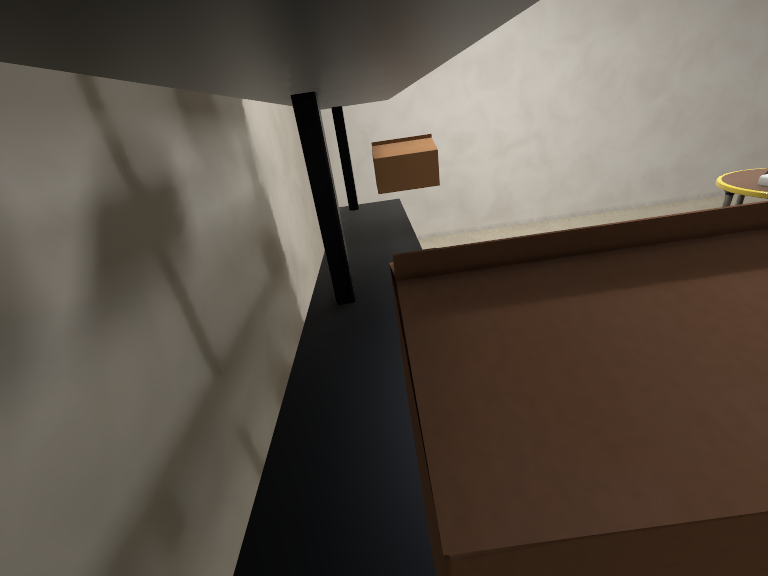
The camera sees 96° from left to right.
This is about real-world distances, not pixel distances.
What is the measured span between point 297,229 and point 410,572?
2262 mm

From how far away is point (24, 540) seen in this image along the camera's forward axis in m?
0.490

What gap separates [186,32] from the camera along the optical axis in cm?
20.1

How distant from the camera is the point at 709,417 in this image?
0.115 m

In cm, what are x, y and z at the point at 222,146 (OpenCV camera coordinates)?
(-63.5, -55.6, 135.5)

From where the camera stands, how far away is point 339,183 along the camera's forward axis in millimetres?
3823

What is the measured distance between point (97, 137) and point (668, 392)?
0.997 meters

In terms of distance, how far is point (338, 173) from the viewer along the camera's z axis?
377.6 cm

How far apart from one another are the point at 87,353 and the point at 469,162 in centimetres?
381.0

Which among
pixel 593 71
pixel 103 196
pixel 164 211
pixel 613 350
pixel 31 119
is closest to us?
pixel 613 350

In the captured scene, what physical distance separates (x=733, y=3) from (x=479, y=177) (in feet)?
9.061

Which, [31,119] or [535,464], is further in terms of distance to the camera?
[31,119]

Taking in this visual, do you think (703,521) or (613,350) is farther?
(613,350)

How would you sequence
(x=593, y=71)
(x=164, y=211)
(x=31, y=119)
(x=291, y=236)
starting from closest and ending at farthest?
1. (x=31, y=119)
2. (x=164, y=211)
3. (x=291, y=236)
4. (x=593, y=71)

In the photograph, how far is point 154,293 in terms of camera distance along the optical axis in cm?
83.8

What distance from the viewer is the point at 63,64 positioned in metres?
0.230

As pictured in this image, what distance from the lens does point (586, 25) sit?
10.834ft

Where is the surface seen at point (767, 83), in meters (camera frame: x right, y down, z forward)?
(4.024, -2.146, 3.616)

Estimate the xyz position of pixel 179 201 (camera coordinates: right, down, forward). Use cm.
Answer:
(-59.4, -25.1, 100.2)

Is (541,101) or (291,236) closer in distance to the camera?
(291,236)

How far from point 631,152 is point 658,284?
4.785m

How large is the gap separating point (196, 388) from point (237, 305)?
1.297ft

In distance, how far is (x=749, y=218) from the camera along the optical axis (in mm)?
173
